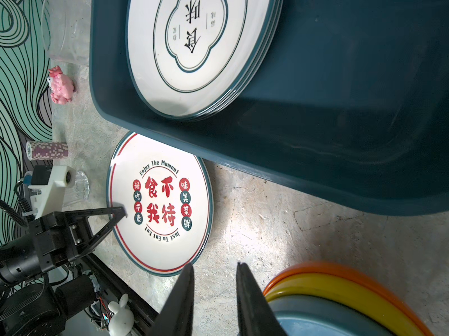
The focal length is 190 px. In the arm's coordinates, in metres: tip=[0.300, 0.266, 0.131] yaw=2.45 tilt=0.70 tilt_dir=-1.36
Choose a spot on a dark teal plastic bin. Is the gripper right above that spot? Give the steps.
Dark teal plastic bin: pixel (350, 121)
Where the gripper would land: (278, 210)
Gap right in the picture ≈ 0.059 m
Gap up in the picture ≈ 0.080 m
Picture right, in the arm's axes = (cos(yaw), sin(yaw)) = (cos(2.45), sin(2.45)) = (-0.770, 0.638)
Picture up, in the arm's axes = (-sin(yaw), cos(yaw)) = (-0.638, -0.770)
Move = gap right × picture right + gap up × picture up = 0.059 × (-0.770, 0.638) + 0.080 × (-0.638, -0.770) = (-0.096, -0.024) m
Goal = tip + move = (0.300, 0.266) + (-0.096, -0.024) = (0.204, 0.242) m
Distance to move = √((-0.096)² + (-0.024)²) = 0.099 m
Lined up (within 0.02 m)? 0.099 ≥ 0.02, so no
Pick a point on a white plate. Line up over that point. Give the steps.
White plate: pixel (159, 183)
Where the gripper would land: (278, 210)
Gap right in the picture ≈ -0.169 m
Gap up in the picture ≈ 0.014 m
Picture right, in the arm's axes = (cos(yaw), sin(yaw)) = (cos(2.45), sin(2.45)) = (-0.770, 0.638)
Picture up, in the arm's axes = (-sin(yaw), cos(yaw)) = (-0.638, -0.770)
Move = gap right × picture right + gap up × picture up = -0.169 × (-0.770, 0.638) + 0.014 × (-0.638, -0.770) = (0.121, -0.119) m
Goal = tip + move = (0.300, 0.266) + (0.121, -0.119) = (0.421, 0.147) m
Distance to move = √(0.121² + (-0.119)²) = 0.170 m
Lined up to begin with (within 0.02 m)? 0.170 ≥ 0.02, so no
